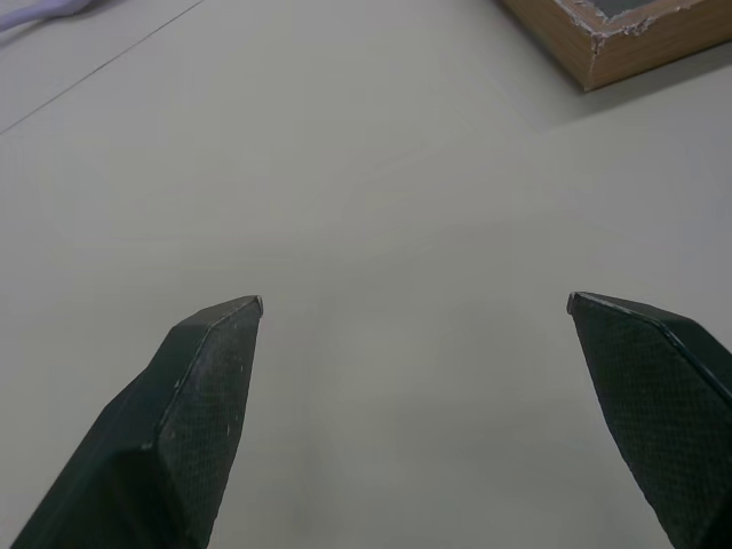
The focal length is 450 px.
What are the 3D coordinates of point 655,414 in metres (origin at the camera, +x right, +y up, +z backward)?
(0.047, -0.023, -0.072)

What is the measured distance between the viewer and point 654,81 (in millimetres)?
167

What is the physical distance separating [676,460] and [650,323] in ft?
0.070

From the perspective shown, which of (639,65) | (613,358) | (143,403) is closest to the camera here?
(143,403)

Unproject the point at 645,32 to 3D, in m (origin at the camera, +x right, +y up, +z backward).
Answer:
(0.097, 0.085, -0.155)

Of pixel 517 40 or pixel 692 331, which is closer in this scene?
pixel 692 331

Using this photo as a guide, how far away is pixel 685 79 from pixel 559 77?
1.72 inches

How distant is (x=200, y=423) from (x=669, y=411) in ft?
0.236

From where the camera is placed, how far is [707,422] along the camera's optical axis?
62mm

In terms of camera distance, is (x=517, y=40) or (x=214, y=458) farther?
(x=517, y=40)

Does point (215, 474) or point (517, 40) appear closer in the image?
point (215, 474)

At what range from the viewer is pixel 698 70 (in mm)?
166

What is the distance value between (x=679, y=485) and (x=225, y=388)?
74 millimetres

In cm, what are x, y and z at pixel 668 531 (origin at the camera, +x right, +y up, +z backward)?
(4.7, -4.0, -6.9)

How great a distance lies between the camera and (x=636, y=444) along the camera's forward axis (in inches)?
3.06

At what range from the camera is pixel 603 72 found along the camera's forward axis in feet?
0.537

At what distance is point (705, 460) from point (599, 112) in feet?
0.459

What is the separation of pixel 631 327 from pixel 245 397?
0.240 feet

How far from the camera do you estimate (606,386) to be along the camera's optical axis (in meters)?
0.087

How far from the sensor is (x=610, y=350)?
8.6 centimetres

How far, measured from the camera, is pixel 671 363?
69 millimetres

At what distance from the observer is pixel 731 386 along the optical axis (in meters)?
0.060

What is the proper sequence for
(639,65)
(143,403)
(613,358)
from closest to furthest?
(143,403)
(613,358)
(639,65)
